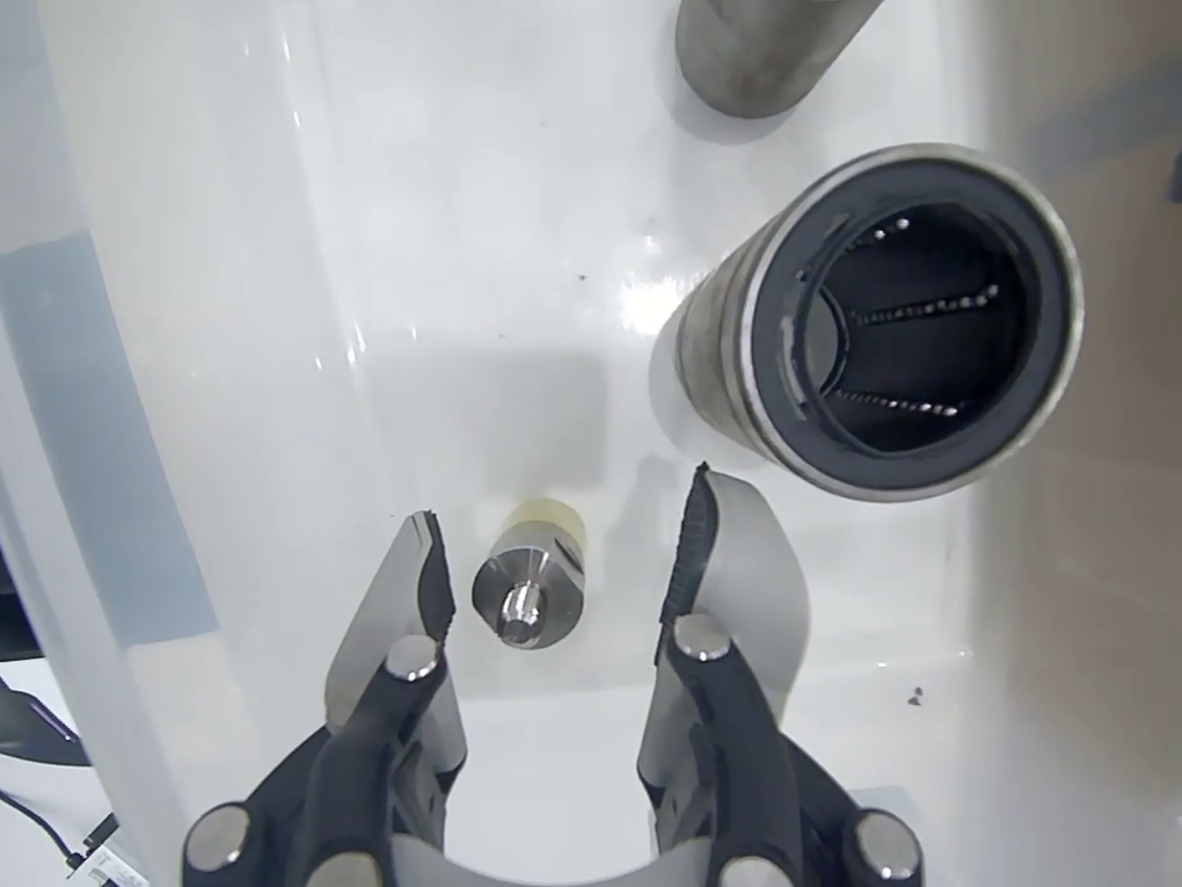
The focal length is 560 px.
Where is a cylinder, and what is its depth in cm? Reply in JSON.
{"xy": [896, 332], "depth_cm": 11.2}
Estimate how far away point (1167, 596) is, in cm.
10.3
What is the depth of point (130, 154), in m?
0.14
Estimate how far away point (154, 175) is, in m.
0.14
